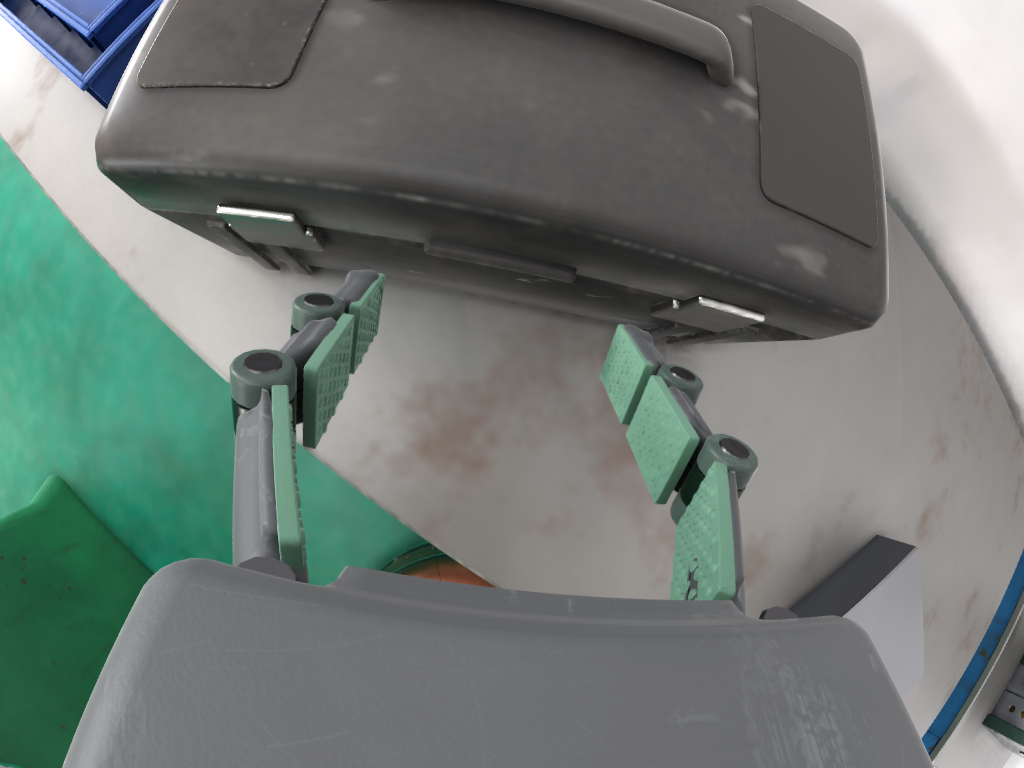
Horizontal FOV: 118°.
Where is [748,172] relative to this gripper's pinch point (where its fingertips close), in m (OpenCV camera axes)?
(0.107, -0.079, 0.016)

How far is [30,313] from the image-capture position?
2.943 feet

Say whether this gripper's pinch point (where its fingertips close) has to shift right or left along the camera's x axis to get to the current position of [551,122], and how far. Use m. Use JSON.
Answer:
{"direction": "right", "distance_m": 0.020}

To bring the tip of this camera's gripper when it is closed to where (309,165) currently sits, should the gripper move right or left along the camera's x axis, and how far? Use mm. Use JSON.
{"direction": "left", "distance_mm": 70}

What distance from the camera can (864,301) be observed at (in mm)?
198

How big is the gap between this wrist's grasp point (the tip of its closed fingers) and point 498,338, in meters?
0.18

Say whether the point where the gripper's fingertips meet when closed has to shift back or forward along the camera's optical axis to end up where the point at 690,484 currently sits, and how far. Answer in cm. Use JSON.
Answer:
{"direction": "back", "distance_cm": 4.5}

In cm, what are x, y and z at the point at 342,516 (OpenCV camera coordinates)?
(-37.8, 29.5, 103.8)

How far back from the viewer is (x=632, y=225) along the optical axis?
0.587ft

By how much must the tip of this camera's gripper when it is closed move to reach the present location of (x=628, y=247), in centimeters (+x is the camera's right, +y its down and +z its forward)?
(5.0, -4.1, 1.7)

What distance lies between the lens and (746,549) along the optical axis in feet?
1.25

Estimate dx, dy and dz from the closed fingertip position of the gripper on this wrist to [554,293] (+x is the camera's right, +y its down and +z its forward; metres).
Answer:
(0.030, -0.041, 0.120)

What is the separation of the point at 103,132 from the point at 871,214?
36.4cm

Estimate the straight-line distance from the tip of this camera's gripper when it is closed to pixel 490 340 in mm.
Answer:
180

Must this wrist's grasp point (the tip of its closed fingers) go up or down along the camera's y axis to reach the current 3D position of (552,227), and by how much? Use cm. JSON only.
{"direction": "up", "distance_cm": 4.7}

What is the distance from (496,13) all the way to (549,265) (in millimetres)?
117

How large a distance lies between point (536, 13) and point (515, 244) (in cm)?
10.6

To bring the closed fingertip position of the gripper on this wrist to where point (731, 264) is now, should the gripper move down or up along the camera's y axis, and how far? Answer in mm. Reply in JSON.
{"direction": "up", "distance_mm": 36}

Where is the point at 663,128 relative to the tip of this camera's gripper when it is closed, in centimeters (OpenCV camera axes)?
(6.7, -9.3, 1.0)

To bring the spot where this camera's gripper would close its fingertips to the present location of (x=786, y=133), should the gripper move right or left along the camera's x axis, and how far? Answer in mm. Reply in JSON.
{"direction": "right", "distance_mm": 134}
